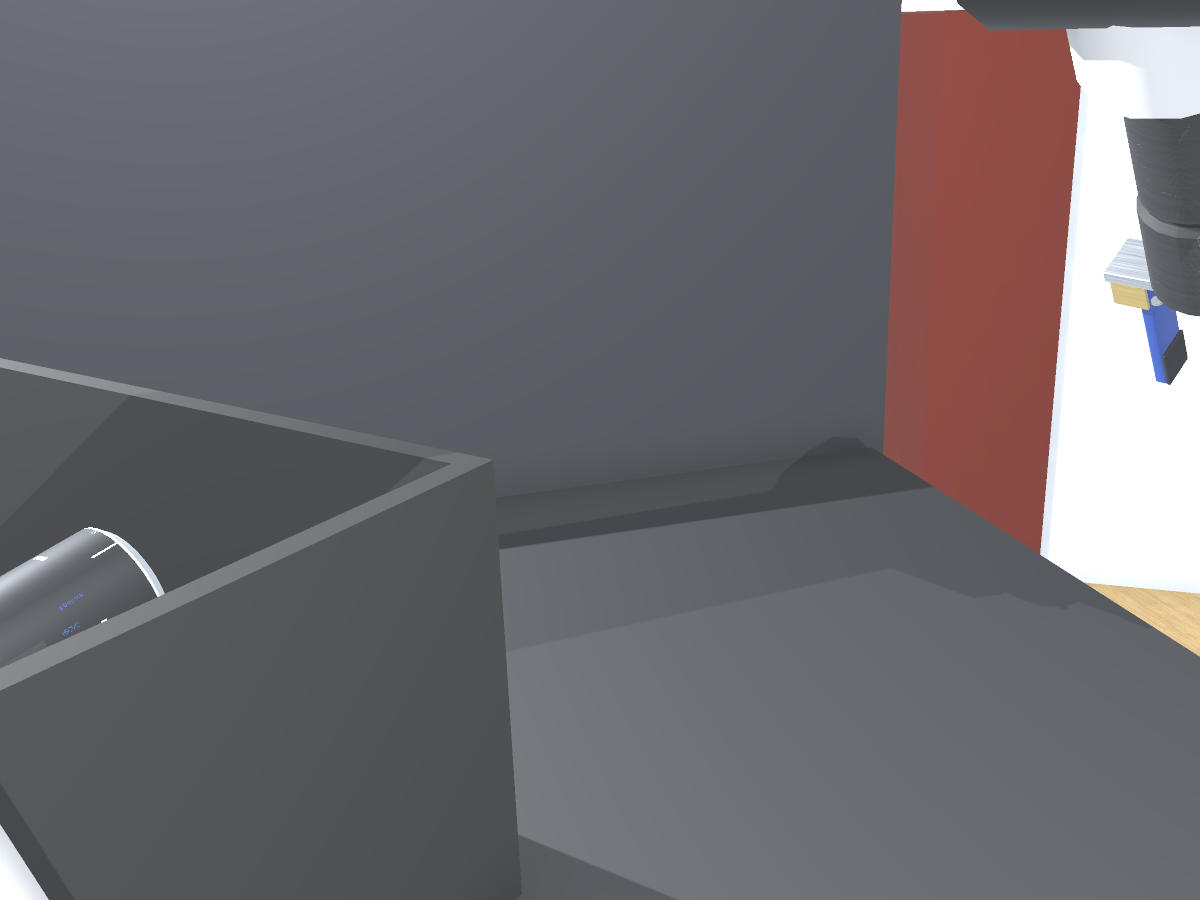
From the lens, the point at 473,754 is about 54.9 centimetres away.
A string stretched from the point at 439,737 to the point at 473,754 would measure 2.8 centimetres.
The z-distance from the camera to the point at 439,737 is 52.7 centimetres.
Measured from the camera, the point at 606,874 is 61.1 centimetres away.
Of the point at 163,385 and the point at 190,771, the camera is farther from the point at 163,385.
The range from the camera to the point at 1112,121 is 250.6 centimetres.
